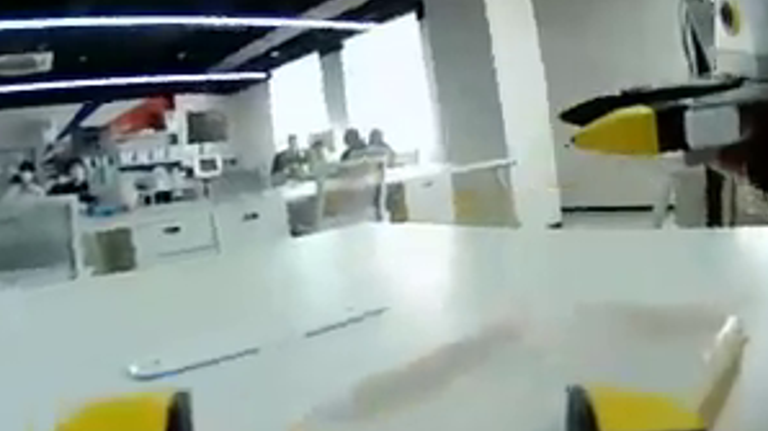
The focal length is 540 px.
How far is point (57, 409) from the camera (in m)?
0.36
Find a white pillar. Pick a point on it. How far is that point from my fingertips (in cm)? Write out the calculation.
Where the fingertips would meet: pixel (362, 353), depth ≈ 12.4 cm
White pillar: pixel (480, 14), depth ≈ 464.2 cm
Ahead = object depth - fingertip depth = 464.2 - 12.4 = 451.8 cm
Right of the fingertips ≈ 95.1 cm
Down from the fingertips ≈ -119.2 cm
Distance = √(ahead² + right² + down²) = √(451.8² + 95.1² + (-119.2)²) = 476.8 cm
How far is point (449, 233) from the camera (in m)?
1.06
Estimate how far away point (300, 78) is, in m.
6.25
